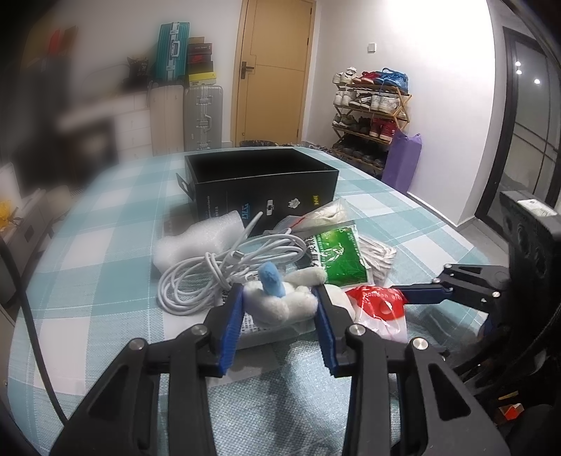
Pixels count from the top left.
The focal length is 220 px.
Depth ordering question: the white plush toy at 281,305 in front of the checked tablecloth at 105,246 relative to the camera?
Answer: yes
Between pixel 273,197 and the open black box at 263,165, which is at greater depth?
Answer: the open black box at 263,165
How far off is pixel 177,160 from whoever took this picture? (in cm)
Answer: roughly 48.8 cm
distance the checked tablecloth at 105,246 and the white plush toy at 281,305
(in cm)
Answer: roughly 24.2 cm
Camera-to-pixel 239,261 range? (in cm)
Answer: roughly 15.3 cm
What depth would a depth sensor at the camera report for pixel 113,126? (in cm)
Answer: roughly 131.6 cm
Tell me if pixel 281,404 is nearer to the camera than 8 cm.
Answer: no
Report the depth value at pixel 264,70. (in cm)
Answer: roughly 197.2 cm
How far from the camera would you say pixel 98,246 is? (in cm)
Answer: roughly 20.1 cm
